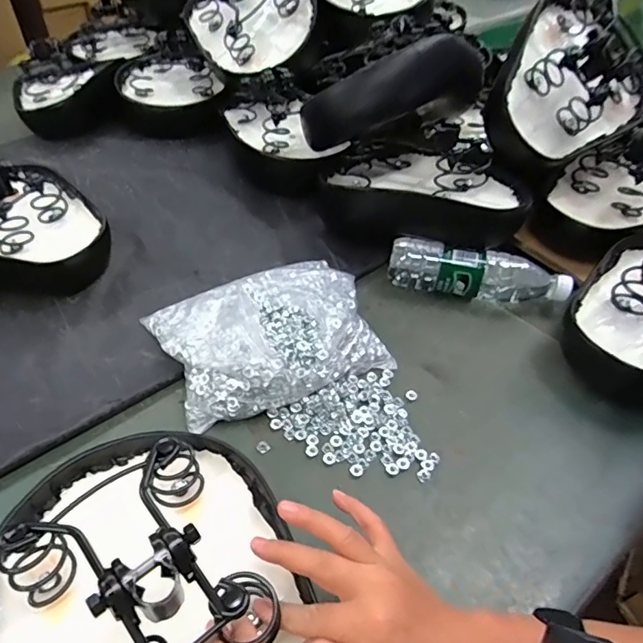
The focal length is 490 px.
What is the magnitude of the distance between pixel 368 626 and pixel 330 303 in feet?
1.144

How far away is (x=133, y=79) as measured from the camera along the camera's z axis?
0.934m

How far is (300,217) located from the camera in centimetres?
77.5

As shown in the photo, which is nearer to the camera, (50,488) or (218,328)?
(50,488)

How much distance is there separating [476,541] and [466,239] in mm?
379

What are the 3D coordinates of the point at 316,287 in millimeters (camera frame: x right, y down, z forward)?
(-8, -40, 599)

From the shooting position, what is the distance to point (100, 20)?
117.8 cm

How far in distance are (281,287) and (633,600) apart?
52.8cm

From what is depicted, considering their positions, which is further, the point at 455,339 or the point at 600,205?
the point at 600,205

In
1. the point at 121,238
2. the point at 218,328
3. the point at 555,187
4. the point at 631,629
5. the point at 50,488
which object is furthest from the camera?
the point at 555,187

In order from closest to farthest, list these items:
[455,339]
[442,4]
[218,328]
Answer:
[218,328] < [455,339] < [442,4]

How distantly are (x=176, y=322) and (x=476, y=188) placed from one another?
444mm

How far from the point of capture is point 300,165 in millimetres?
721

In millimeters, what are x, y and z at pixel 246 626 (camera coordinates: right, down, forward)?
(-50, 205, 310)

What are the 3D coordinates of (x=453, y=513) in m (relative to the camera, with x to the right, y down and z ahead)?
(0.123, 0.181, 0.459)

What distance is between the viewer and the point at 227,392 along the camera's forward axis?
1.651 ft

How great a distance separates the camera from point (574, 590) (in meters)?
0.418

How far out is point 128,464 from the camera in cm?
42.0

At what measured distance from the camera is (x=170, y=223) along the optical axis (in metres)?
0.736

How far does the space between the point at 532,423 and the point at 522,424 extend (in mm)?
10

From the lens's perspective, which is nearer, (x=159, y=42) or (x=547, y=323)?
(x=547, y=323)

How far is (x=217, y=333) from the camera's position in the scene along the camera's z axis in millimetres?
537

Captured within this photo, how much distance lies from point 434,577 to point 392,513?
0.064m
